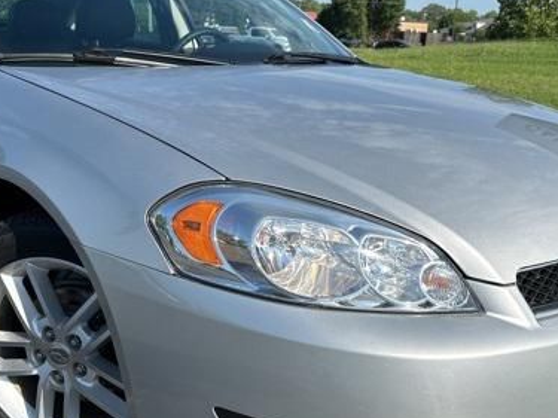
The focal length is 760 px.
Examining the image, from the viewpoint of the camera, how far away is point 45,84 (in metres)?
2.13

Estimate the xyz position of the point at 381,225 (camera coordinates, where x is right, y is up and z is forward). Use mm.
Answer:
(211, -35, 1591)

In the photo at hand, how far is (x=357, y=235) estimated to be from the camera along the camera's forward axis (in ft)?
5.19

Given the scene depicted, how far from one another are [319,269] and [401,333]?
0.67 feet

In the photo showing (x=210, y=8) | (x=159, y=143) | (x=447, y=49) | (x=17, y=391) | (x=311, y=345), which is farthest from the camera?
(x=447, y=49)

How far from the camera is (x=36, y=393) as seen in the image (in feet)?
6.99

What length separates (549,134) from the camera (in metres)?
2.23

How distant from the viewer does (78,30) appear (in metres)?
2.66

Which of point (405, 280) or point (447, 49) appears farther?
point (447, 49)

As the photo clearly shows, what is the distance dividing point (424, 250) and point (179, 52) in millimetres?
1472

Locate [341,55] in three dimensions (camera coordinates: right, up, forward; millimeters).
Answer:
(262, 646, 3287)

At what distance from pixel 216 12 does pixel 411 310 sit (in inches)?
77.8

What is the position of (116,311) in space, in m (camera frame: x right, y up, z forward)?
(-0.36, -0.23, 1.66)

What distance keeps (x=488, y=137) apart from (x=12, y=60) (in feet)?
4.72

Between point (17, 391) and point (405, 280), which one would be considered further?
point (17, 391)

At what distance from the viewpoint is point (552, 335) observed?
5.12ft

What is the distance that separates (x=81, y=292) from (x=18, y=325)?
32 cm

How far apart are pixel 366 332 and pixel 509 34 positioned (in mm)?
59523

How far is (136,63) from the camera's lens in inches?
101

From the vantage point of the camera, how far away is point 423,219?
1.61 metres

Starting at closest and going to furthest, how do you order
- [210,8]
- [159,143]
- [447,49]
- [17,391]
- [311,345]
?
1. [311,345]
2. [159,143]
3. [17,391]
4. [210,8]
5. [447,49]

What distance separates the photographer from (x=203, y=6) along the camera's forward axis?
3164 mm

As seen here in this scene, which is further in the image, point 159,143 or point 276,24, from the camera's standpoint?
point 276,24
